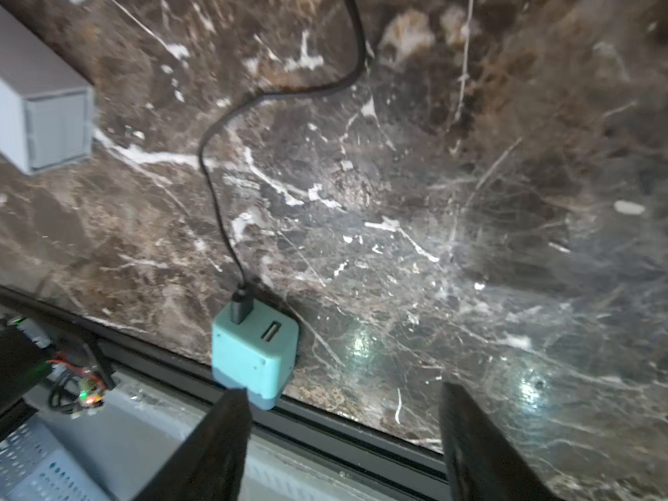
Query: What lateral direction should the gripper take to approach the black plug?
Result: left
Query: To reach the teal charger block at [254, 354], which way would the power strip need to slide across the image, right or left?
Result: right
Query: To get to the black plug, what vertical direction in the photo does the power strip need to move in?
Result: down
Query: quick one: in the image, would the power strip go down or up to get to the teal charger block at [254, 354]?
Result: down
